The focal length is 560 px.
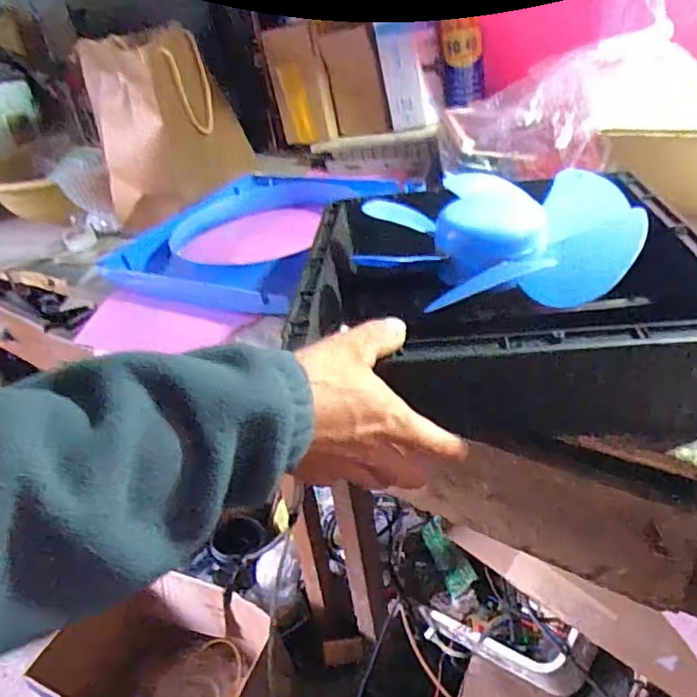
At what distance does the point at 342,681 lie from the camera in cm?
100.7

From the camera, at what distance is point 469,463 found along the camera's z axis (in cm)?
55.8

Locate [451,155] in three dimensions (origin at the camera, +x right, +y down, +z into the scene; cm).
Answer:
(14.5, -27.0, 79.0)

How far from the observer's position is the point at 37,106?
123.2cm

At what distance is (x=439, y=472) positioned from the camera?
583 mm

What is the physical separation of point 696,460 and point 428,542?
631mm

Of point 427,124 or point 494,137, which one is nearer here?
point 494,137

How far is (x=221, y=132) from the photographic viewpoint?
95.1 centimetres

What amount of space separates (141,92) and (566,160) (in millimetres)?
567

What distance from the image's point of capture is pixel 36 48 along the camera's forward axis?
140.5cm

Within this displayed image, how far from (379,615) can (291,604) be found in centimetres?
20.6

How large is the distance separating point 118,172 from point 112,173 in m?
0.010

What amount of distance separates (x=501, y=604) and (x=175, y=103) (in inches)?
34.88

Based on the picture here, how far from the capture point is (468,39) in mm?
882

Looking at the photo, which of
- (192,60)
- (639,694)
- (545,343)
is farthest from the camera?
(192,60)

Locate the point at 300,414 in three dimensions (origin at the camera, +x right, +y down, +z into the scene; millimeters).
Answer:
(-25, 34, 287)

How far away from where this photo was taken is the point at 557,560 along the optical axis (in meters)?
0.550

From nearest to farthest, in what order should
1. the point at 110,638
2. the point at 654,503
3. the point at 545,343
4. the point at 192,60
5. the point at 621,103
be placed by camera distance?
1. the point at 545,343
2. the point at 654,503
3. the point at 621,103
4. the point at 192,60
5. the point at 110,638

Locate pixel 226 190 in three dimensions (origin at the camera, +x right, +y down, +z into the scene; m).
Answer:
(-0.200, -0.259, 0.922)

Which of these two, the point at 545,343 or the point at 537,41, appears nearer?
the point at 545,343

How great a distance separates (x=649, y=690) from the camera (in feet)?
2.315

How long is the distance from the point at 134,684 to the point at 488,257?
0.989 m

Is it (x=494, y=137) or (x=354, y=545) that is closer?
(x=494, y=137)
